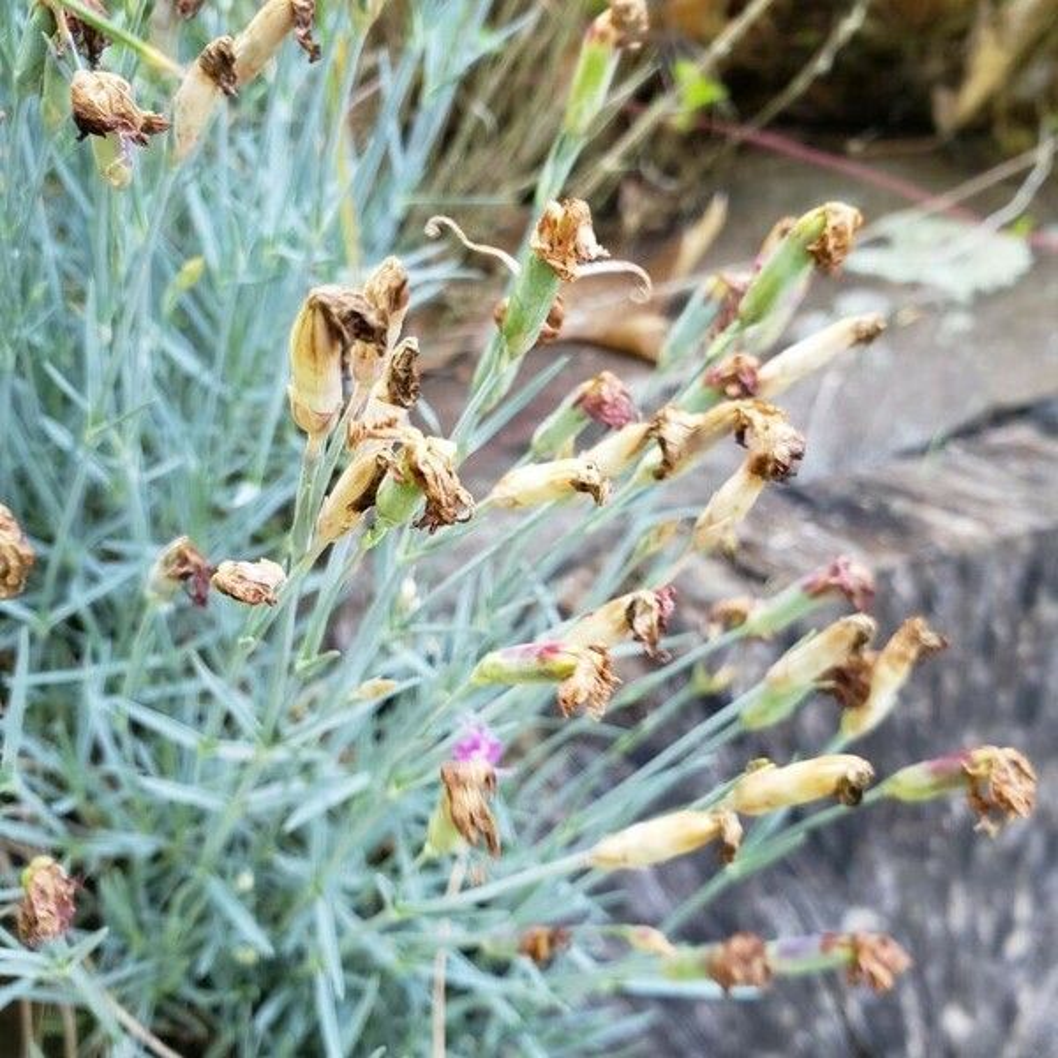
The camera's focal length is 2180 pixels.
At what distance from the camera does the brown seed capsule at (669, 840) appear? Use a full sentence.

Along the camera's viewing axis, the brown seed capsule at (669, 840) is 31.9 cm out.

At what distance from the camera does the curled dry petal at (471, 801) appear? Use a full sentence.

Along the camera's viewing axis, the curled dry petal at (471, 801) is 30.0 cm out.

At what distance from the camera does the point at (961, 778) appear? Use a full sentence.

Along the camera's viewing axis, the point at (961, 778) is 32.4 cm out.

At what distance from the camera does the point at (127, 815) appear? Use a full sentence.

Along the camera's viewing axis, the point at (127, 815) is 37.7 cm out.

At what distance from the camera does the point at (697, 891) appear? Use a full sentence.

Along the camera's viewing axis, the point at (697, 891) is 42.3 cm out.

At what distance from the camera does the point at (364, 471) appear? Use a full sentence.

Along the camera's viewing axis, the point at (364, 471) is 27.2 cm out.

